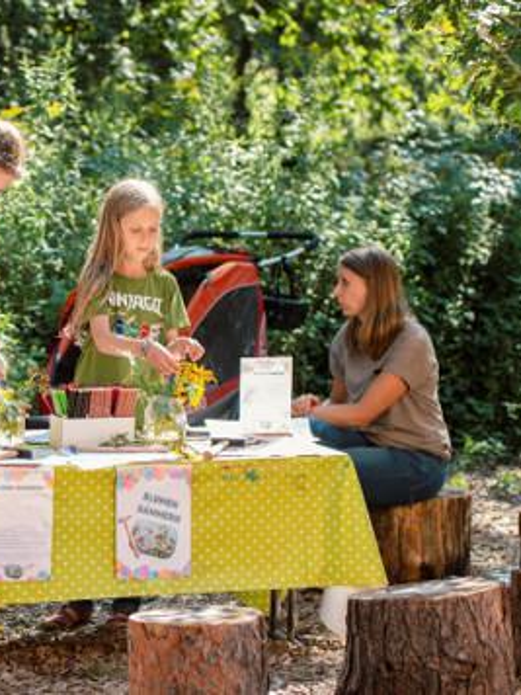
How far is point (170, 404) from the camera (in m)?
5.977
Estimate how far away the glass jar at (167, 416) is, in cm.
593.8
